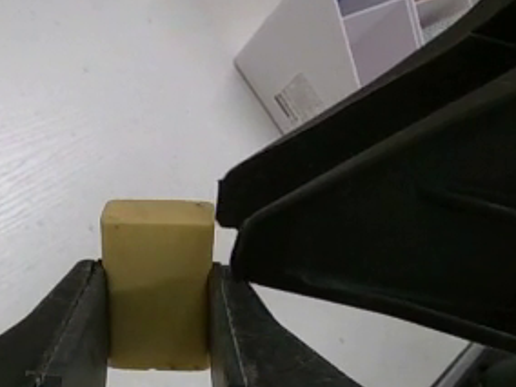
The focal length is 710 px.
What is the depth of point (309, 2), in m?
0.533
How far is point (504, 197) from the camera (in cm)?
12.3
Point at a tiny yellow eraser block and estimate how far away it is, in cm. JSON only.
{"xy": [155, 242], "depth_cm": 13.4}
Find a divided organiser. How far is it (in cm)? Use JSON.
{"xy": [353, 17], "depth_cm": 54.3}
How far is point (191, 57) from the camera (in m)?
0.594
